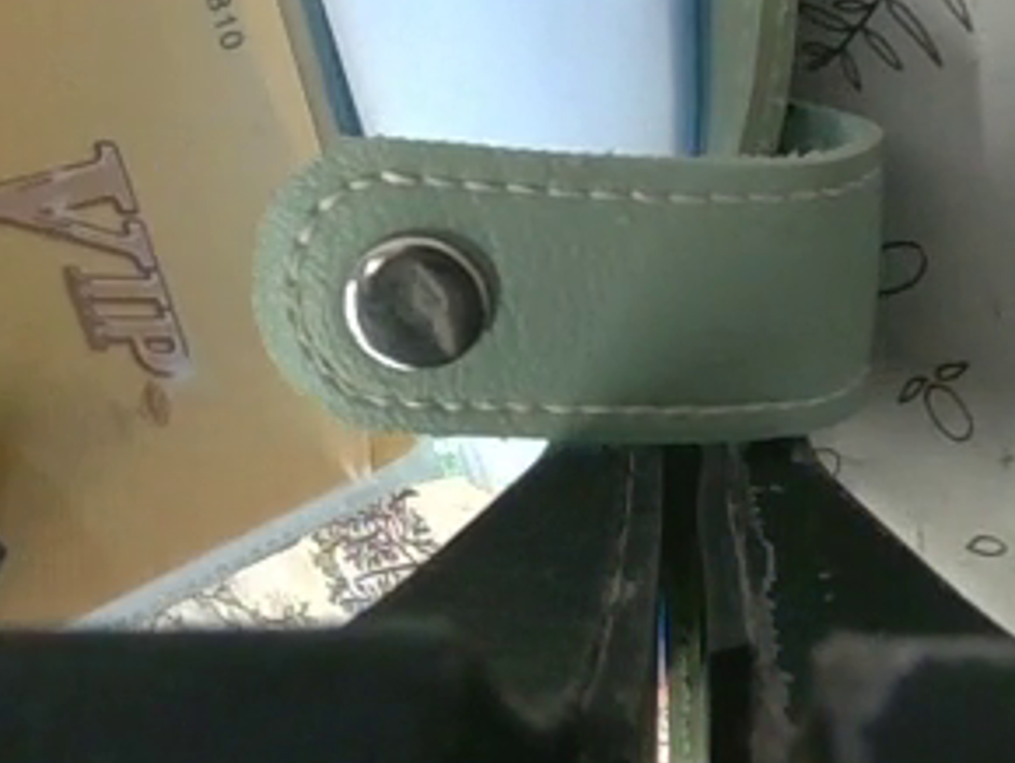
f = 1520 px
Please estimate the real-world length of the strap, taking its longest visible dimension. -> 44 millimeters.
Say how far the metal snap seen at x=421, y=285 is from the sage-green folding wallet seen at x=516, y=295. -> 7 millimeters.
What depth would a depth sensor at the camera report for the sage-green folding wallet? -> 106 millimeters.
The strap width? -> 21 millimeters.
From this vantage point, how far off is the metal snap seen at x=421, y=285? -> 105 millimeters.
